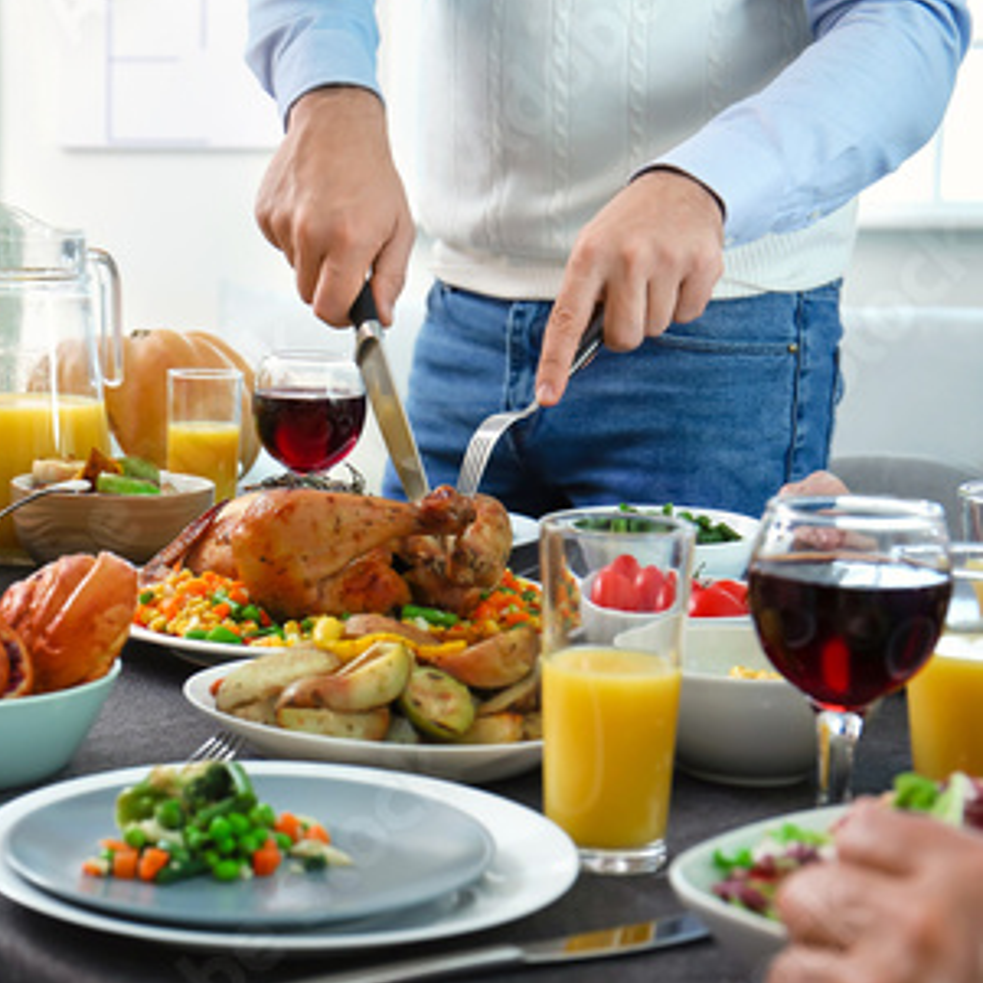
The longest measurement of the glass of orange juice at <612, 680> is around 17 cm.
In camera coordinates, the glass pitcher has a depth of 192 cm.
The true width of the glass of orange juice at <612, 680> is 6 cm.
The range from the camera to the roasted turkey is 159 cm.
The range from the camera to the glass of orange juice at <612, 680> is 123 cm.
